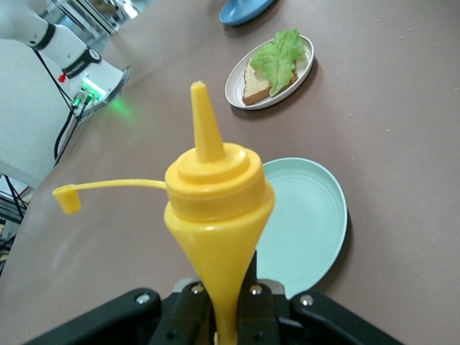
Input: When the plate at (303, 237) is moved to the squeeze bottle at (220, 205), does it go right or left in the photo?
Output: Left
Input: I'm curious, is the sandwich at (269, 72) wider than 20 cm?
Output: No
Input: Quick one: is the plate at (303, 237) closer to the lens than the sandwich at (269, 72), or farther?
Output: Closer
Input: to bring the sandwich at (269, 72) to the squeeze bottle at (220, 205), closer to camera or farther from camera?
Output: Closer
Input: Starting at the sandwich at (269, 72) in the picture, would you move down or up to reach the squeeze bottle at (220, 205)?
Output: Down
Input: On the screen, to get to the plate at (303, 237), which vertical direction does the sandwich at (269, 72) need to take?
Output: Down
